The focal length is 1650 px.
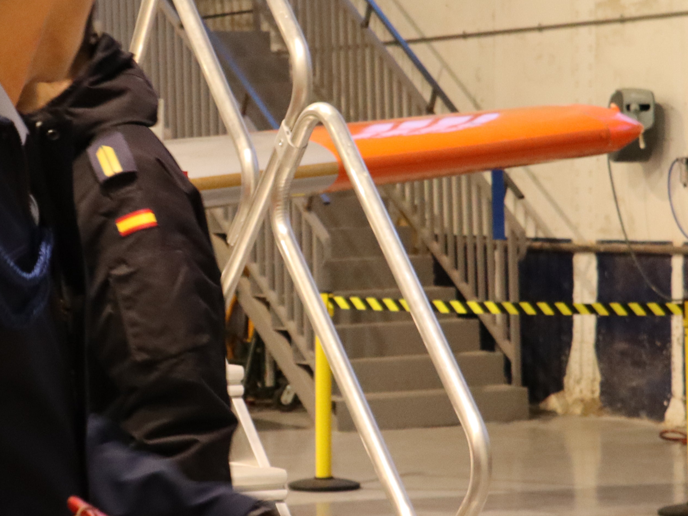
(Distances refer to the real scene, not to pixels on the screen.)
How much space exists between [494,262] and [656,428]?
6.24 feet

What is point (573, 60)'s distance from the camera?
12.6 meters

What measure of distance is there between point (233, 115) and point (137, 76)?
157cm

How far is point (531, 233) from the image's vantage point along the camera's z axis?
43.3 ft

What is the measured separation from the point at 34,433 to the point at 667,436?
32.9 feet

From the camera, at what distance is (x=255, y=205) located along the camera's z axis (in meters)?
4.41

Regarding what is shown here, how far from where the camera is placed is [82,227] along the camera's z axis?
2480 mm

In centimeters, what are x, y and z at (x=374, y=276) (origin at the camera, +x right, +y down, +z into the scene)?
(25, 15, 1339)

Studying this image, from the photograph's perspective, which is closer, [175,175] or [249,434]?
[175,175]

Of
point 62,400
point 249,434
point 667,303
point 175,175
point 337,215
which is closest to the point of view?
point 62,400

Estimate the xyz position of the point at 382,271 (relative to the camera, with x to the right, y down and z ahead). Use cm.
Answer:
(31, 11, 1346)

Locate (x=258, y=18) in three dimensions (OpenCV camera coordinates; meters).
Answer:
(-0.76, -2.12, 14.66)

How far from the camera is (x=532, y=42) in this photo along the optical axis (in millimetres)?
12917

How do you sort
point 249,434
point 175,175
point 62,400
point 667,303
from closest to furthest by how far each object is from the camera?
1. point 62,400
2. point 175,175
3. point 249,434
4. point 667,303

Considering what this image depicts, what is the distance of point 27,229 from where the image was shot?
1.70 m

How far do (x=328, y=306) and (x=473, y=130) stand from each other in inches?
131

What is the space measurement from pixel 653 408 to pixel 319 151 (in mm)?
7081

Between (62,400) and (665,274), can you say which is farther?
(665,274)

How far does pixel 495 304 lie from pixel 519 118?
48.2 inches

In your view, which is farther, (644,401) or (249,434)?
(644,401)

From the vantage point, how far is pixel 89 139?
243 cm

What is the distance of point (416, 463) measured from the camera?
33.8ft

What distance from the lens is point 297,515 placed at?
27.3 ft
